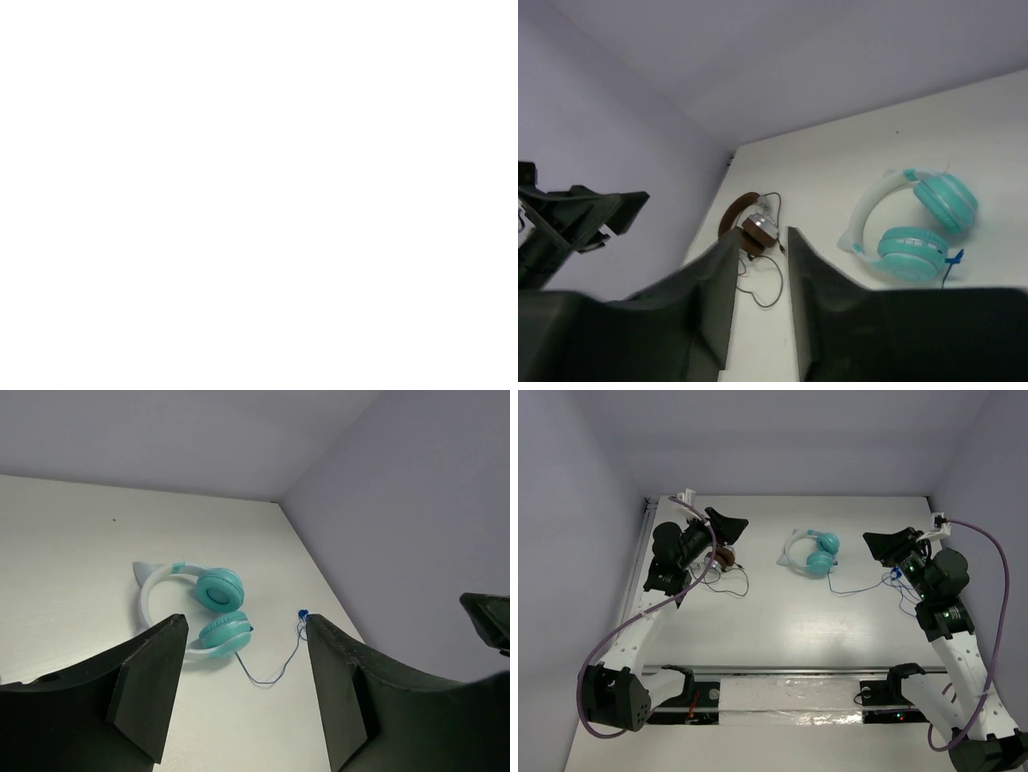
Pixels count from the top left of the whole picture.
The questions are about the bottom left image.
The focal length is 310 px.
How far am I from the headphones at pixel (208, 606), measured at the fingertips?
around 42.8cm
